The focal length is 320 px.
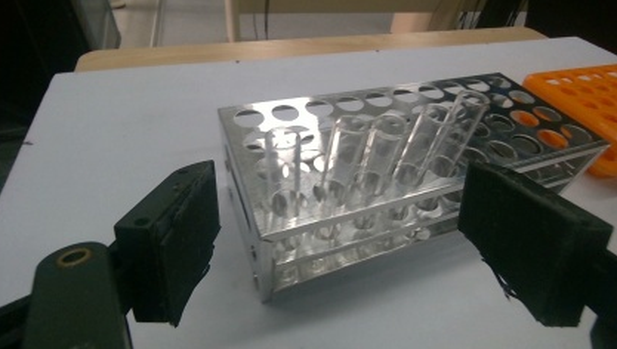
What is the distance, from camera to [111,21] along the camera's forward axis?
1.67 m

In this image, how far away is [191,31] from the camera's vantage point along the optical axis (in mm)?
2104

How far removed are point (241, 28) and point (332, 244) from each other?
66.63 inches

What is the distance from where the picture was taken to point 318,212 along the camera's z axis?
0.15 metres

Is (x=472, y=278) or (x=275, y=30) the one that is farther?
(x=275, y=30)

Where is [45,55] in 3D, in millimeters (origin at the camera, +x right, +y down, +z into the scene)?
(-913, -413, 1098)

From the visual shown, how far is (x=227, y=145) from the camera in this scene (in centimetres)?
19.5

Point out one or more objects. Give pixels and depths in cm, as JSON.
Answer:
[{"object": "metal rack", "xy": [407, 153], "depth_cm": 19.0}]

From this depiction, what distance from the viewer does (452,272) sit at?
219 mm

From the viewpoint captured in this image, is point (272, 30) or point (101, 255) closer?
point (101, 255)

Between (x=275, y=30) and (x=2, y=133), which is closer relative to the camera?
(x=2, y=133)

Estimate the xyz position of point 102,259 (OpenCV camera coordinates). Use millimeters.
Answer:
(-40, 16, 61)

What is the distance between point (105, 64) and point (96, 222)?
0.28 meters

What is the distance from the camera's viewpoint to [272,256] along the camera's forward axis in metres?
0.16

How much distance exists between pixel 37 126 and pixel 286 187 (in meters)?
0.27

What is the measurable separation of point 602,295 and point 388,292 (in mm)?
151

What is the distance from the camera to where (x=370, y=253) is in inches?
7.99

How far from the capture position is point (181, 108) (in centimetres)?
32.5
